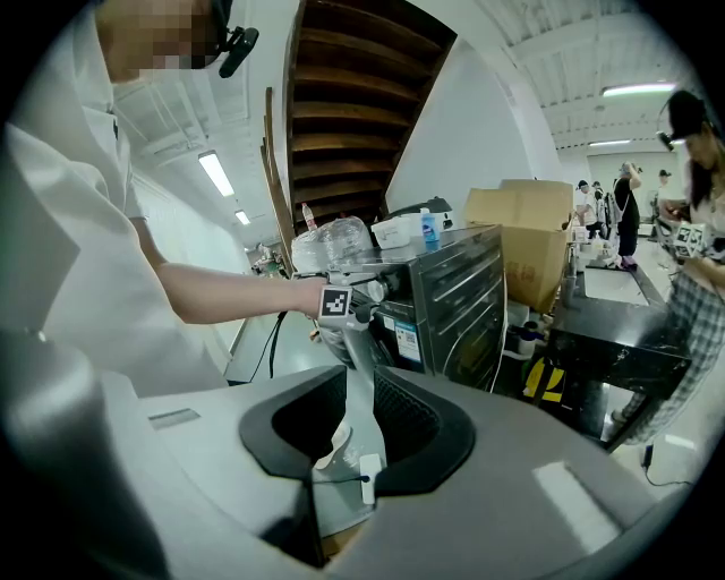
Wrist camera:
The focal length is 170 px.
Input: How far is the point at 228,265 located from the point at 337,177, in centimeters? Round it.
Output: 286 cm
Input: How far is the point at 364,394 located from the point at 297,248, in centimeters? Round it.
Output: 117 cm
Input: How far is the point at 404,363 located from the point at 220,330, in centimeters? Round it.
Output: 249 cm
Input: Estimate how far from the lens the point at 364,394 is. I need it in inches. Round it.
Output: 41 in
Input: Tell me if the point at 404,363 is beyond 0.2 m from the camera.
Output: yep
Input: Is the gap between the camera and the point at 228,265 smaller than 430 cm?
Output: yep
